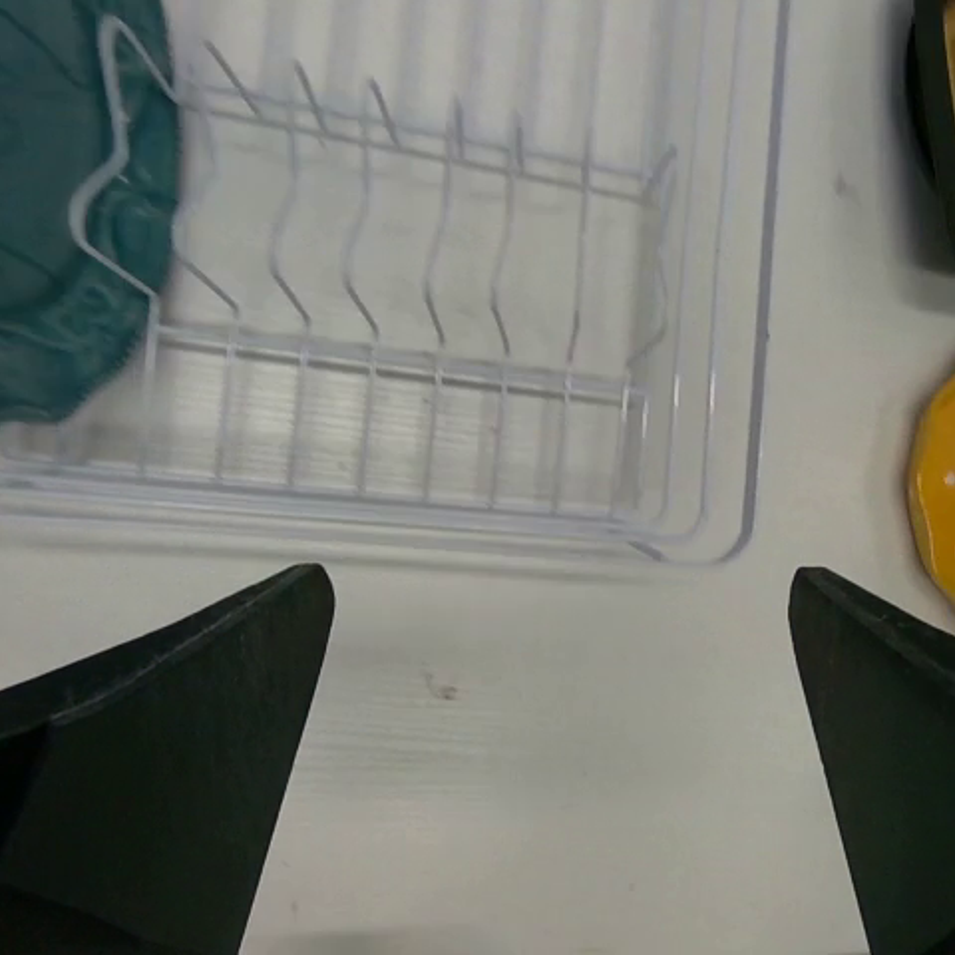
Which direction, right or left, would a camera pan that heads toward the teal scalloped plate @ 50,319?
left
If the goal is to get the teal scalloped plate @ 50,319 farther from the photo's vertical midline, should I tap its left or right side?
right
